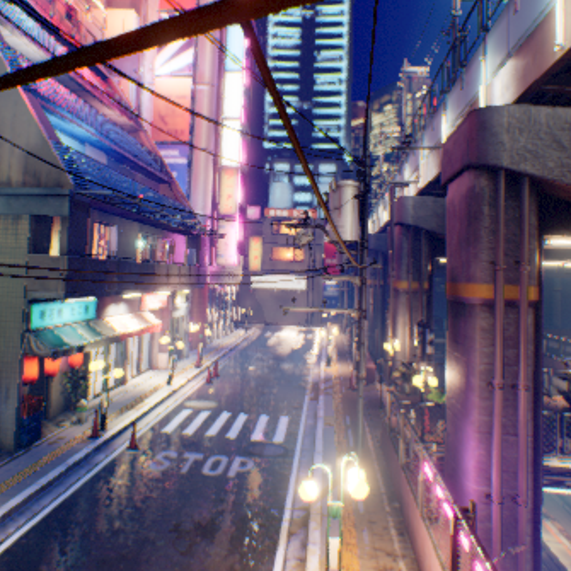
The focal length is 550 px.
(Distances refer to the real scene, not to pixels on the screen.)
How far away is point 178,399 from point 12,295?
9.61 m

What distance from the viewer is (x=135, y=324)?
22545 millimetres

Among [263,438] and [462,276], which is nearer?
[462,276]

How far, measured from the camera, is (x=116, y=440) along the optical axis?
56.0ft

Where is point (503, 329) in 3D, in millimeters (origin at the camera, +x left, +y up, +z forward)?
(-5102, -971, 13372)

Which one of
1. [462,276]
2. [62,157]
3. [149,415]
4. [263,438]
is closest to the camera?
[462,276]

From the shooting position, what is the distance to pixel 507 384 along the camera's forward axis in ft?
43.9

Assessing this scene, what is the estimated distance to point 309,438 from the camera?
18.5 m

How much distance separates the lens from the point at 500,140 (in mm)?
12670

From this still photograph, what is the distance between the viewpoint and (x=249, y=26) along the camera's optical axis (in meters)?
1.75

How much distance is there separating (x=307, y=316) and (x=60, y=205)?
1855 inches

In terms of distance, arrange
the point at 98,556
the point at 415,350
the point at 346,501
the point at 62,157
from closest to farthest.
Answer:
the point at 98,556 < the point at 346,501 < the point at 62,157 < the point at 415,350

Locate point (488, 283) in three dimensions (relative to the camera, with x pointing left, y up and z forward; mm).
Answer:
(-4747, 110, 13257)

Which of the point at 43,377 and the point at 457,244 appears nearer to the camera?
the point at 457,244

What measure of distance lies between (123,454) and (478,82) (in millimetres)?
14684

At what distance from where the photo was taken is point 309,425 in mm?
20163

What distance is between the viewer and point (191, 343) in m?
36.2

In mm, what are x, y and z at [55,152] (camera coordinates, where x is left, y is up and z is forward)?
(6609, 3840, 14945)

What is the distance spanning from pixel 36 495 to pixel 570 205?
1455 cm

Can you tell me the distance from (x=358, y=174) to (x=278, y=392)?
1291 cm

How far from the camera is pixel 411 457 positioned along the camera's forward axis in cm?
1240

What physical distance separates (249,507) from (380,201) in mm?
34028

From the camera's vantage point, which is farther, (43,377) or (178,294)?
(178,294)
